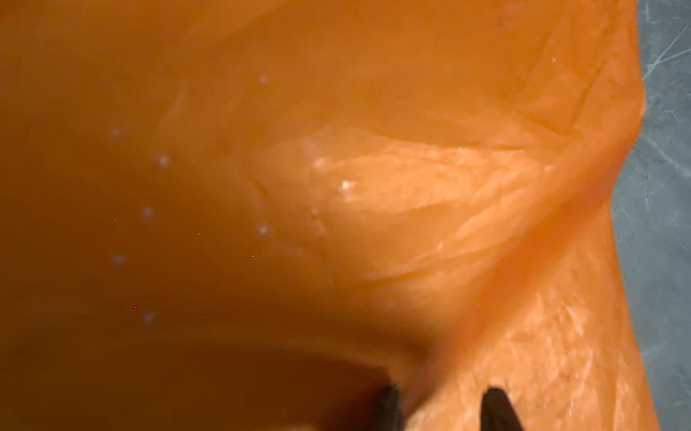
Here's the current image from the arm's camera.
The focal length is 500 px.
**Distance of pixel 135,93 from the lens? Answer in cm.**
Approx. 7.4 cm

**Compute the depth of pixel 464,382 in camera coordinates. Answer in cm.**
Approx. 12.1 cm

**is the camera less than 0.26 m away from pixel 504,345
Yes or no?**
Yes

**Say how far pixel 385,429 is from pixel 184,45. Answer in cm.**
Approx. 6.3 cm

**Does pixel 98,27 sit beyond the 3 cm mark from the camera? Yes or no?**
Yes

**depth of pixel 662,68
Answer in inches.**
Approx. 10.3 in

